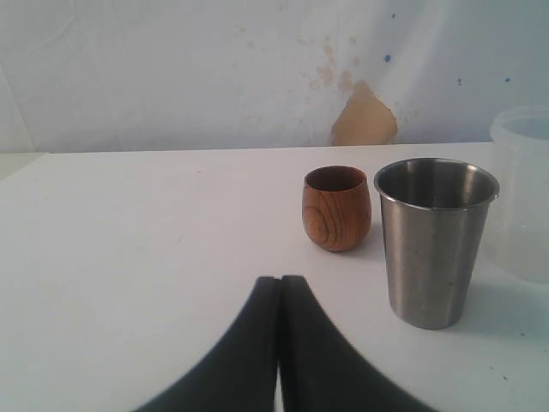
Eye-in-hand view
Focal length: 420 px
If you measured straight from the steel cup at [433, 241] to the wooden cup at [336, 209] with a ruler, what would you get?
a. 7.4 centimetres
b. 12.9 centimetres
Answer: b
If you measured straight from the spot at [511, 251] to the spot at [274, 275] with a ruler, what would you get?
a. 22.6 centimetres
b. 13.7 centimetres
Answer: a
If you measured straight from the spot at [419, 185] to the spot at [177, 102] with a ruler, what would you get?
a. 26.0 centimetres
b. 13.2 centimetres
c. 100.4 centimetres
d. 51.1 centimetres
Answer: d
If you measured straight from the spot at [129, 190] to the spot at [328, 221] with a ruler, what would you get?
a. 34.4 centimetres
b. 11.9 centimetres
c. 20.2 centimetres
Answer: a
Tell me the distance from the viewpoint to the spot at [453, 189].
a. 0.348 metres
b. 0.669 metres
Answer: a
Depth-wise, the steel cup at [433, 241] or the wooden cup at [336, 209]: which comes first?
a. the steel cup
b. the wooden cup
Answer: a
